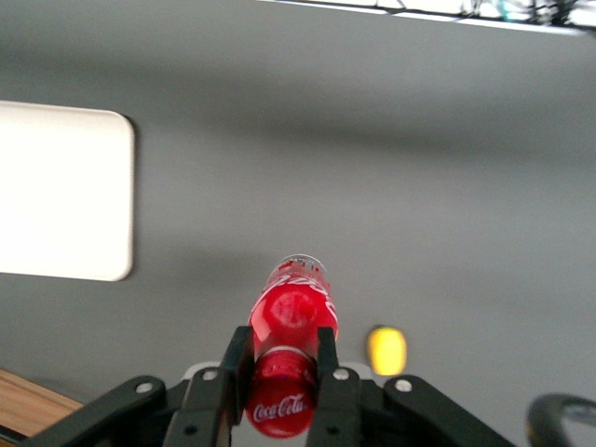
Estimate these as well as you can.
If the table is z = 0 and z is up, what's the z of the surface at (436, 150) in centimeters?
0.0
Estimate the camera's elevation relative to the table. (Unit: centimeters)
56.4
